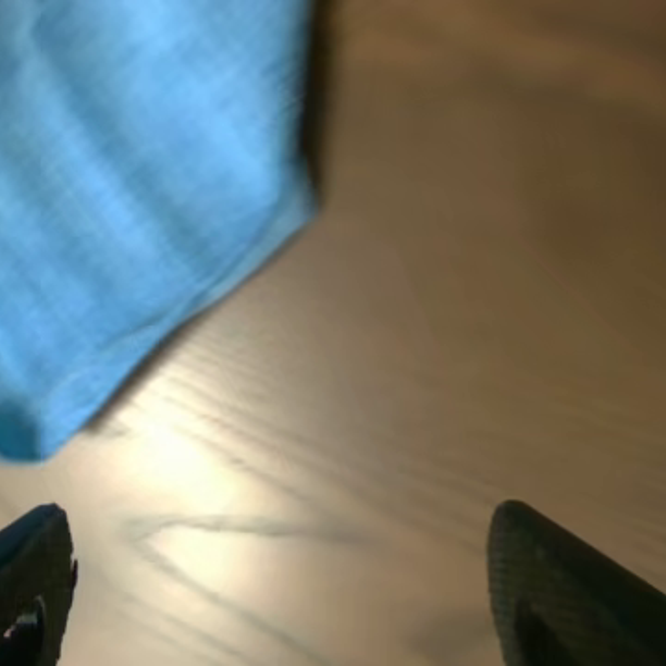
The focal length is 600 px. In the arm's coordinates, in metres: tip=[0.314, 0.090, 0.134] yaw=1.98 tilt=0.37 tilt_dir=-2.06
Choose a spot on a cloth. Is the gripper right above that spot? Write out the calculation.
Cloth: pixel (41, 145)
Where the gripper would land: (362, 369)
Gap right in the image: about -0.136 m
Gap up in the image: about 0.091 m
Image right, in the arm's axes = (cos(yaw), sin(yaw)) = (cos(1.98), sin(1.98)) = (-0.398, 0.917)
Image up, in the arm's axes = (-sin(yaw), cos(yaw)) = (-0.917, -0.398)
Move = gap right * image right + gap up * image up = -0.136 * (-0.398, 0.917) + 0.091 * (-0.917, -0.398) = (-0.029, -0.161) m
Target = tip + move = (0.314, 0.090) + (-0.029, -0.161) = (0.285, -0.071) m
Length of the move = sqrt((-0.029)^2 + (-0.161)^2) = 0.164 m
Lined up (within 0.02 m)? 0.164 >= 0.02, so no
